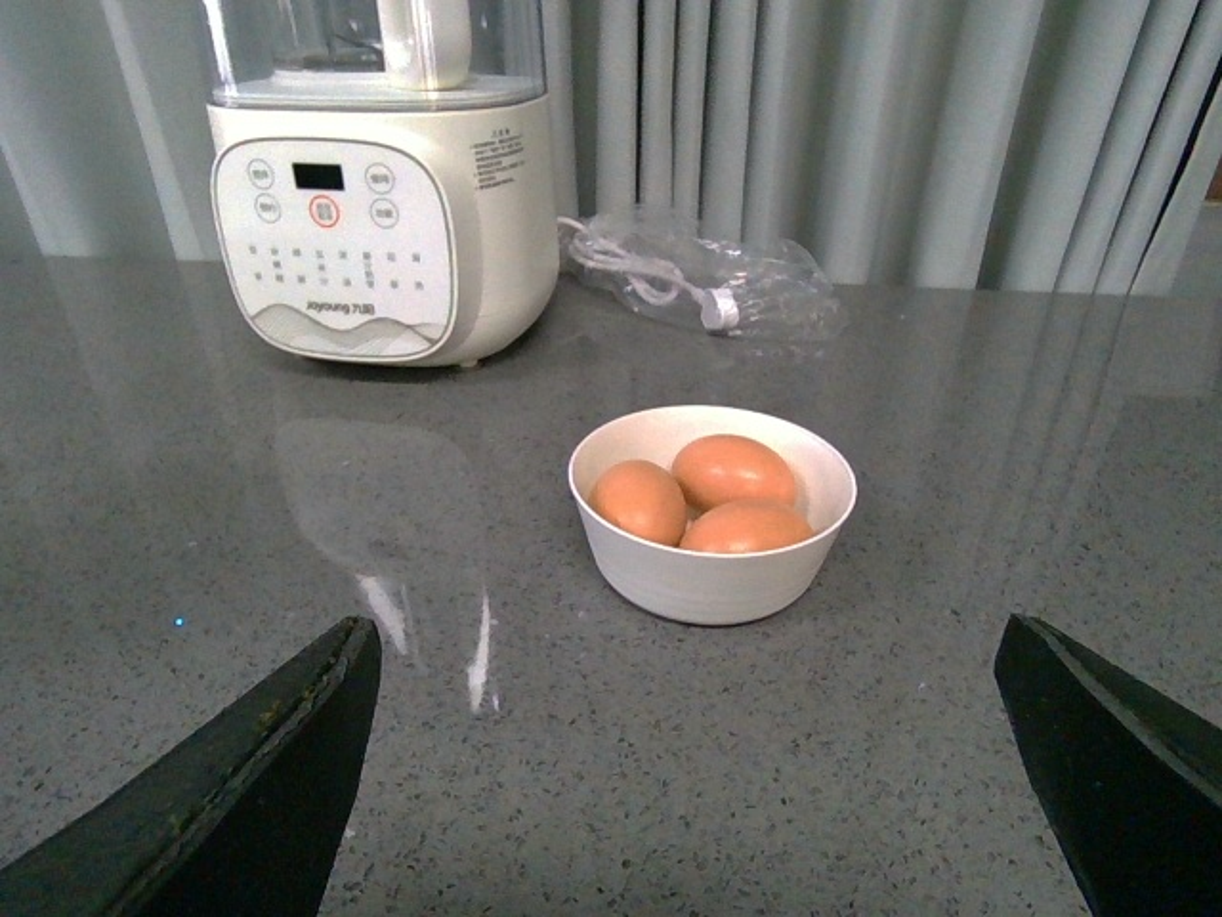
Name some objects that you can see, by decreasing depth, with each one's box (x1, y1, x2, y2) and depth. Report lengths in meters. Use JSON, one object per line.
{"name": "clear plastic bag", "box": [559, 208, 846, 342], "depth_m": 0.632}
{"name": "white power cord", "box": [558, 216, 739, 331], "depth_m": 0.623}
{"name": "brown egg", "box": [672, 434, 798, 512], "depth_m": 0.334}
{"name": "brown egg", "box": [590, 460, 687, 546], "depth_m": 0.307}
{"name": "brown egg", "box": [680, 499, 813, 554], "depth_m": 0.287}
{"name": "white bowl", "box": [569, 405, 857, 625], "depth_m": 0.284}

